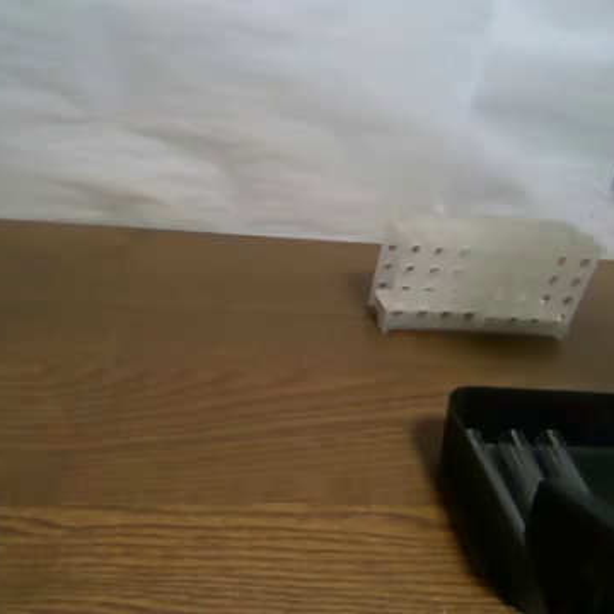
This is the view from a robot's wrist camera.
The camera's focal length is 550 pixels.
**Question:** What gripper opening do I need for the white perforated plastic test-tube rack?
[A] 19.8 centimeters
[B] 10.1 centimeters
**Answer:** B

**Question:** Let me know the length of the white perforated plastic test-tube rack.
[A] 27.0 centimeters
[B] 38.8 centimeters
[C] 18.7 centimeters
**Answer:** C

**Question:** Give me the range from the camera to the white perforated plastic test-tube rack.
[A] 47.5 centimeters
[B] 138.4 centimeters
[C] 81.1 centimeters
**Answer:** A

